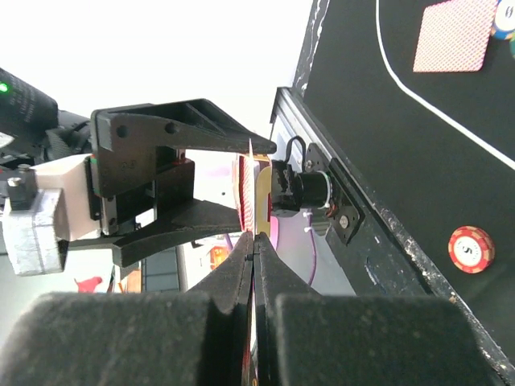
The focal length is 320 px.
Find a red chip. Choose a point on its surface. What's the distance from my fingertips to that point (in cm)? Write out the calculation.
Where the fingertips would meet: at (254, 238), depth: about 14.9 cm
Red chip: at (471, 245), depth: about 28.6 cm
Forward = object depth - fingertip depth = 28.6 - 14.9 = 13.7 cm
Right of the fingertips: about 19.7 cm
Down from the fingertips: about 2.6 cm
Straight-line distance = sqrt(forward^2 + right^2 + down^2) = sqrt(13.7^2 + 19.7^2 + 2.6^2) = 24.1 cm
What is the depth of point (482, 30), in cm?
27.1
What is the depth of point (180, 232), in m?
0.25
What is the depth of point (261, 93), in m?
0.73
